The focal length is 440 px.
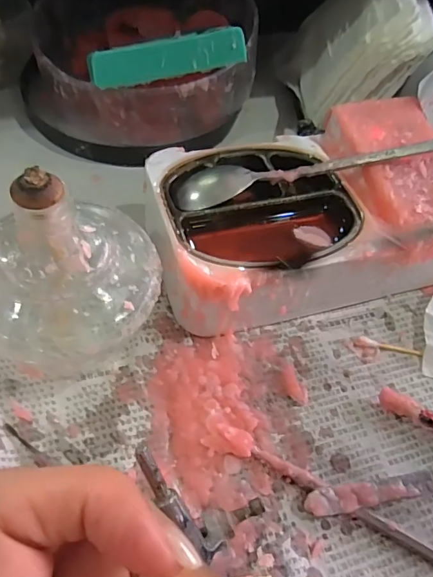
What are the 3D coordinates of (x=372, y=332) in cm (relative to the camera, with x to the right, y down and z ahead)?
(9.6, 2.7, 27.6)

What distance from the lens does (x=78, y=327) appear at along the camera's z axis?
18.9 cm

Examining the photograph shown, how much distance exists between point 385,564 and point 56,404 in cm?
17.4

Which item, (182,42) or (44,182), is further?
(182,42)

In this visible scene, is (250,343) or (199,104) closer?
(250,343)

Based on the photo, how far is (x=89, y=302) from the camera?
192mm

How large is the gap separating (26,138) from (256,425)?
0.923 ft

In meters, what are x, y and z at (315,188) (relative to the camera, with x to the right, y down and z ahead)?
(0.064, -0.065, 0.291)

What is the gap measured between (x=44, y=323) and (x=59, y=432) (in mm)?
65

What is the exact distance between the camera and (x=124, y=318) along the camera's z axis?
0.650ft

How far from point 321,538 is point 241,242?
15.5 centimetres

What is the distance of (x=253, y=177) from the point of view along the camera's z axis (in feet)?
0.841

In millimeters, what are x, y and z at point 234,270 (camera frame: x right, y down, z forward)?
(9, -9, 222)

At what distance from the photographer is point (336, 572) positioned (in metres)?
0.197

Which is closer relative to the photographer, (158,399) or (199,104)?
(158,399)

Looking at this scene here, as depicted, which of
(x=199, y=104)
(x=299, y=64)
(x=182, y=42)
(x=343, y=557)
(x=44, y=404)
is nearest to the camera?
(x=343, y=557)

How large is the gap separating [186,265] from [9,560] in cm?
15.4

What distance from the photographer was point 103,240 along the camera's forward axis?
20.7 centimetres

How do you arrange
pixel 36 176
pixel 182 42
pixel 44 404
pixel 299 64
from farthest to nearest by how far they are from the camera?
pixel 299 64 > pixel 182 42 > pixel 44 404 > pixel 36 176

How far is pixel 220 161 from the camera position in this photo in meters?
0.279

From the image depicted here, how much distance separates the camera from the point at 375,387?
255 millimetres

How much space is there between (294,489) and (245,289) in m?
0.101

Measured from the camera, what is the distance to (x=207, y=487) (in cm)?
21.0
